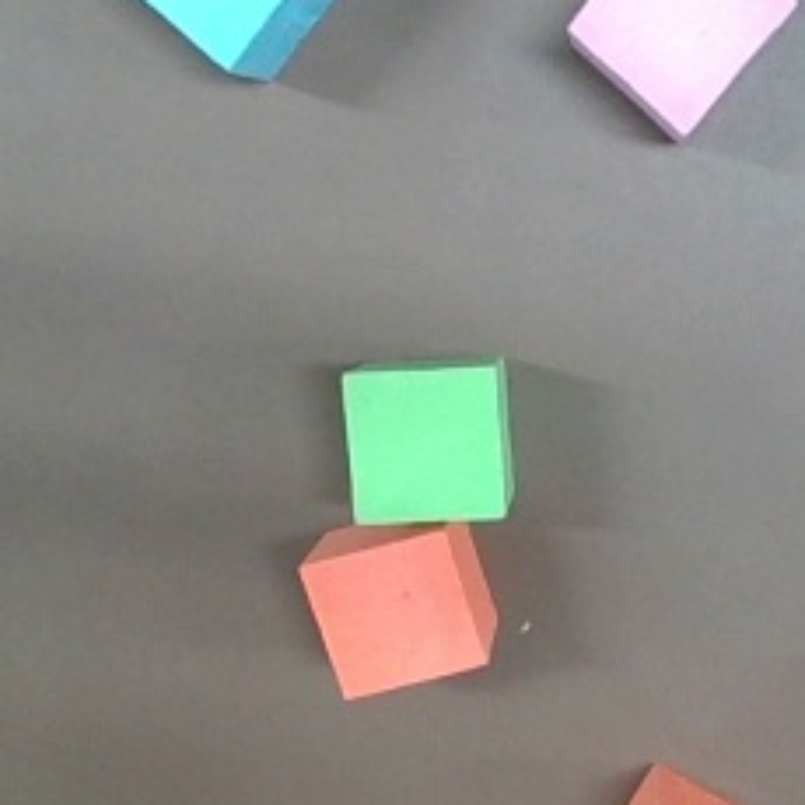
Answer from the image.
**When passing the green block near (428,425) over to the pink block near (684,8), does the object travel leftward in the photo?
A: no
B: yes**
A

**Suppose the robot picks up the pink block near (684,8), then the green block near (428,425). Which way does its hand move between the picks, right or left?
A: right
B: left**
B

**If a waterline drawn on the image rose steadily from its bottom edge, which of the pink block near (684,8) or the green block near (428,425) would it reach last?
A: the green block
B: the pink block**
B

